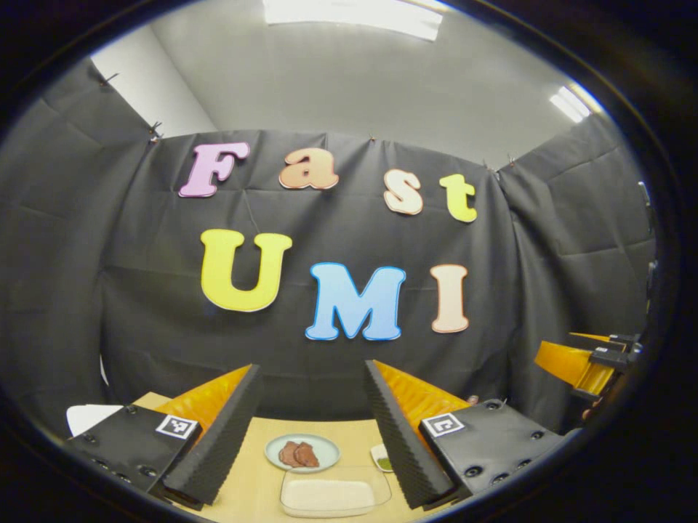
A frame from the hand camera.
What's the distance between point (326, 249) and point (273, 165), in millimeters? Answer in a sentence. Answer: The segment joining point (326, 249) and point (273, 165) has a length of 507 mm.
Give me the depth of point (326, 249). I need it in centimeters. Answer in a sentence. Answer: Along the camera's viewing axis, point (326, 249) is 87.1 cm out.
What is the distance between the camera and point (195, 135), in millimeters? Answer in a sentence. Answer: Looking through the camera, point (195, 135) is about 884 mm away.
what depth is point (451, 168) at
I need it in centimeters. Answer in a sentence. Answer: From where the picture was taken, point (451, 168) is about 102.1 cm away.
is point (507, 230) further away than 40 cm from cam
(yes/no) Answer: yes
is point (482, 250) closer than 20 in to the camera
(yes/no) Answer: no
